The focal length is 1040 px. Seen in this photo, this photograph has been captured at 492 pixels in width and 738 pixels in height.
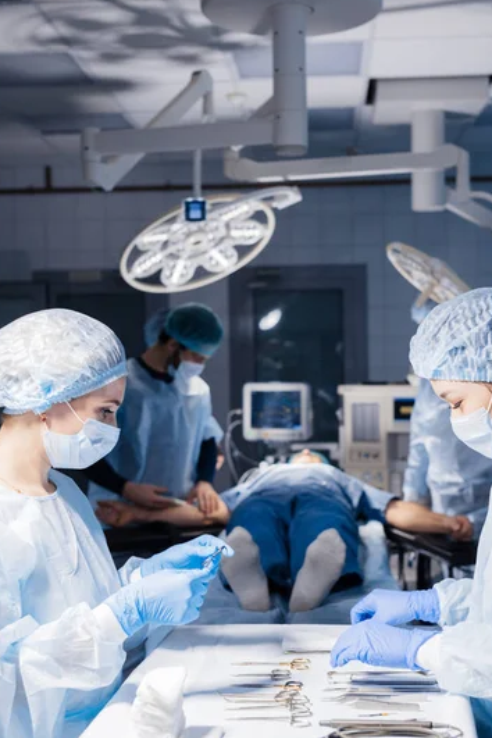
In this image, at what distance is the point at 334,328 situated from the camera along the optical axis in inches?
256

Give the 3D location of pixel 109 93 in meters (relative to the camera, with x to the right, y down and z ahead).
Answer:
(-0.62, -1.25, 4.75)

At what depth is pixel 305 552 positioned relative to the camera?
313 centimetres

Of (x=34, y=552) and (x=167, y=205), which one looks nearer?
(x=34, y=552)

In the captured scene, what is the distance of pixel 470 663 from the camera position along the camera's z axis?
159 centimetres

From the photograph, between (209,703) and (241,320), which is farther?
(241,320)

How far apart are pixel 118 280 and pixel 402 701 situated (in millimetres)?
5068

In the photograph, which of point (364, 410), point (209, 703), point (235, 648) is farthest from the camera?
point (364, 410)

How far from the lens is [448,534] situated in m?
3.71

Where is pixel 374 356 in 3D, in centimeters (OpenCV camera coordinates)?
(79, -8, 641)

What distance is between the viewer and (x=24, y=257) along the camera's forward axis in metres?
6.55

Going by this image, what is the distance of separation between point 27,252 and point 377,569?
381 cm

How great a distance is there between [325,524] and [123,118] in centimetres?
283

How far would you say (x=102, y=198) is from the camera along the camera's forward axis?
6519 millimetres

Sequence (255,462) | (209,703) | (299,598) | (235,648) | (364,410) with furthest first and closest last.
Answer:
1. (255,462)
2. (364,410)
3. (299,598)
4. (235,648)
5. (209,703)

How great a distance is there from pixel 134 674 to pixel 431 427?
92.4 inches

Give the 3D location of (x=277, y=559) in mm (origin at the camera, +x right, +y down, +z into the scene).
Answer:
(95, 577, 3139)

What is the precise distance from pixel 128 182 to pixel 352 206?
4.60ft

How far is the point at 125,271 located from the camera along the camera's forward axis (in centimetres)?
383

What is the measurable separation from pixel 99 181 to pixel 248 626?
1905 mm

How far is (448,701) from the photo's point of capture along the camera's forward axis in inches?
64.5

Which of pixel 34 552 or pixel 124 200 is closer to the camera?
pixel 34 552

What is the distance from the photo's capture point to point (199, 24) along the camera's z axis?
3.71 m
